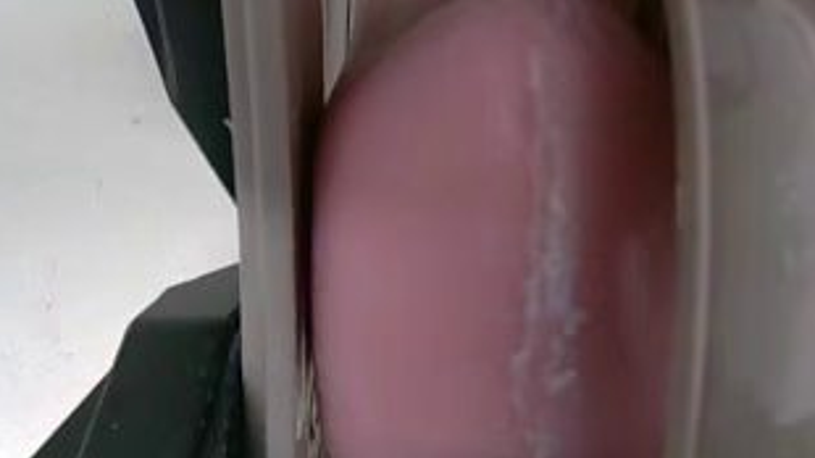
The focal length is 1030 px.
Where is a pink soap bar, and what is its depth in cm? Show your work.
Location: (492, 161)
Edges: (314, 234), (671, 234)
Span in the image = 671 - 314 = 357 px
Real span: about 2.1 cm
Distance from the camera = focal length * real span / span in the image = 1030 * 2.1 / 357 = 6.1 cm
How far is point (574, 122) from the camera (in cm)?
5.6
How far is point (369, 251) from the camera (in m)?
0.060
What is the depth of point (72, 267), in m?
0.141
